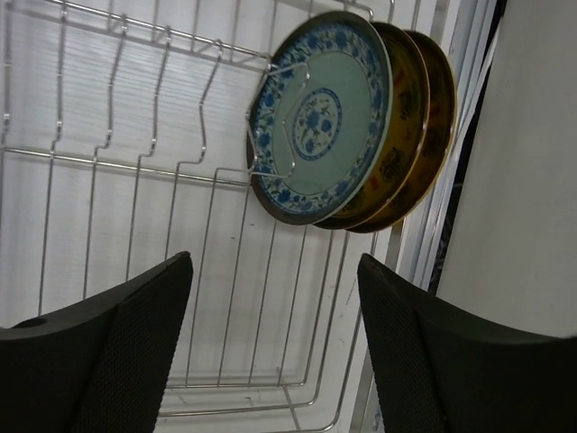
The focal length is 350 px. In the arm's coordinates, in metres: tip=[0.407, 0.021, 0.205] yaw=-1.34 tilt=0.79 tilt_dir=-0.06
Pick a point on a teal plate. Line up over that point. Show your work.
Teal plate: pixel (337, 119)
Spot straight below the gripper: (226, 211)
Offset right in the image ≈ 0.070 m
Offset up in the image ≈ 0.073 m
Image right, in the arm's axes = (cos(yaw), sin(yaw)) = (cos(-1.34), sin(-1.34)) = (0.229, -0.973)
Image up, in the arm's axes = (-sin(yaw), cos(yaw)) = (0.973, 0.229)
Move = offset right · image right + offset up · image up = 0.070 · (0.229, -0.973) + 0.073 · (0.973, 0.229) = (0.087, -0.051) m
Target = tip + move = (0.407, 0.021) + (0.087, -0.051) = (0.494, -0.030) m
Length of the move = √(0.087² + (-0.051)²) = 0.101 m
Lined up before the move (within 0.02 m)? 0.101 ≥ 0.02, so no
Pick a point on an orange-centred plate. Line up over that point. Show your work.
Orange-centred plate: pixel (406, 135)
Spot straight below the gripper: (226, 211)
Offset right in the image ≈ 0.104 m
Offset up in the image ≈ 0.061 m
Image right, in the arm's axes = (cos(yaw), sin(yaw)) = (cos(-1.34), sin(-1.34)) = (0.229, -0.973)
Image up, in the arm's axes = (-sin(yaw), cos(yaw)) = (0.973, 0.229)
Move = offset right · image right + offset up · image up = 0.104 · (0.229, -0.973) + 0.061 · (0.973, 0.229) = (0.083, -0.087) m
Target = tip + move = (0.407, 0.021) + (0.083, -0.087) = (0.490, -0.066) m
Length of the move = √(0.083² + (-0.087)²) = 0.120 m
Lined up before the move (within 0.02 m)? 0.120 ≥ 0.02, so no
